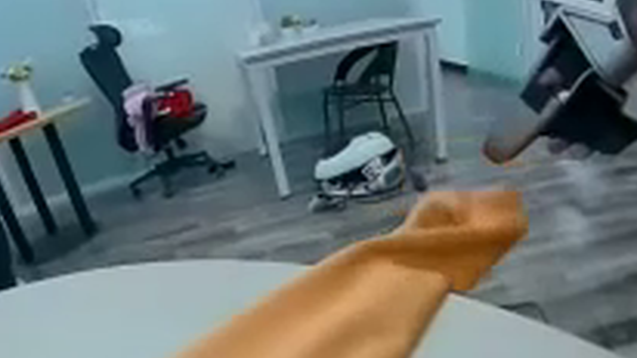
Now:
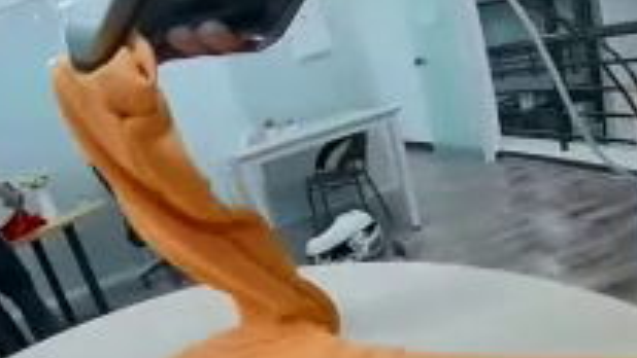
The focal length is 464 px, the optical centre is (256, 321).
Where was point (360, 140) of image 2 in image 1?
[389, 51]
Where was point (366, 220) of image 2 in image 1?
[385, 146]
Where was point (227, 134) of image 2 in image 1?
[237, 32]
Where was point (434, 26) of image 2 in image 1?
out of view
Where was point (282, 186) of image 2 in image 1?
[295, 95]
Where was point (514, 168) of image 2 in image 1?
hidden
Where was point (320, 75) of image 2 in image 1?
out of view
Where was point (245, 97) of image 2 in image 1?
out of view
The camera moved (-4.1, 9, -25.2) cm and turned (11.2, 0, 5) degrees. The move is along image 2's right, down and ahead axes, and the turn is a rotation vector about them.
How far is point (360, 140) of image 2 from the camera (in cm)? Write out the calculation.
Same point in image 1: (389, 51)
Lens distortion: too large to triangulate
Depth by eye ≈ 300.2 cm
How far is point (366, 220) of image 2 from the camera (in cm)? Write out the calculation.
Same point in image 1: (385, 146)
Lens distortion: too large to triangulate
Depth by eye ≈ 260.2 cm
